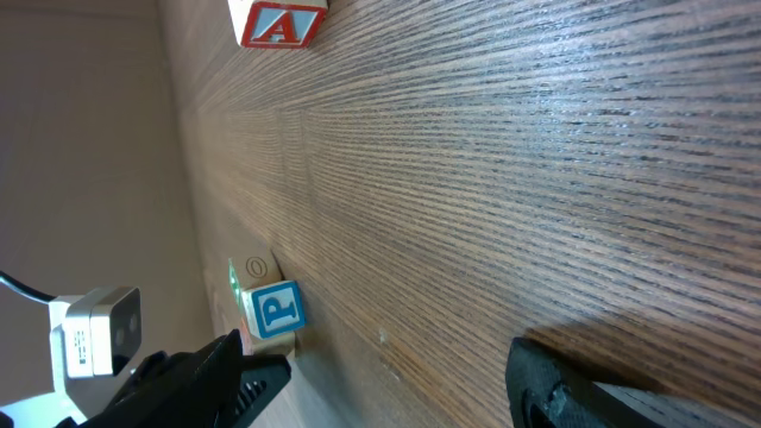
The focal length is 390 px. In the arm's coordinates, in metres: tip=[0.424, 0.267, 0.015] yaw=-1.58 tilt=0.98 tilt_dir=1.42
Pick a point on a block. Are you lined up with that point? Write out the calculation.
Block: pixel (276, 24)
Spot straight below the gripper: (463, 317)
Gap right in the picture ≈ -0.090 m
Gap up in the picture ≈ 0.086 m
Picture right, in the arm's axes = (cos(yaw), sin(yaw)) = (cos(-1.58), sin(-1.58)) = (-0.009, -1.000)
Picture up, in the arm's axes = (-sin(yaw), cos(yaw)) = (1.000, -0.009)
Move = gap right × picture right + gap up × picture up = -0.090 × (-0.009, -1.000) + 0.086 × (1.000, -0.009) = (0.087, 0.089) m
Target = tip + move = (0.424, 0.267) + (0.087, 0.089) = (0.511, 0.356) m
Distance to move = √(0.087² + 0.089²) = 0.124 m
Lined up (within 0.02 m)? 0.124 ≥ 0.02, so no
